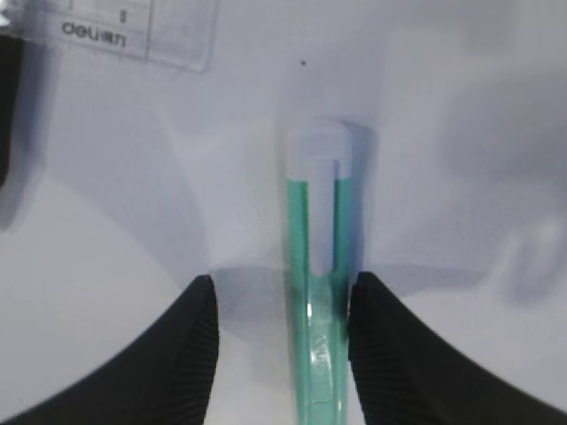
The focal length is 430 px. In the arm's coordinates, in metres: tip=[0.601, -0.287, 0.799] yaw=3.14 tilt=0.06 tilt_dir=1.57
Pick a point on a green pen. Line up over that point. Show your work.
Green pen: pixel (319, 266)
Spot straight below the gripper: (280, 279)
Gap right in the image ≈ 0.010 m
Gap up in the image ≈ 0.012 m
Image right, in the arm's axes = (cos(yaw), sin(yaw)) = (cos(3.14), sin(3.14)) = (-1.000, 0.002)
Image up, in the arm's axes = (-sin(yaw), cos(yaw)) = (-0.002, -1.000)
Move = gap right * image right + gap up * image up = 0.010 * (-1.000, 0.002) + 0.012 * (-0.002, -1.000) = (-0.010, -0.012) m
Goal = tip + move = (0.601, -0.287) + (-0.010, -0.012) = (0.591, -0.299) m
Distance to move = sqrt((-0.010)^2 + (-0.012)^2) = 0.016 m
Lined up before moving (within 0.02 m)? 0.016 < 0.02, so yes
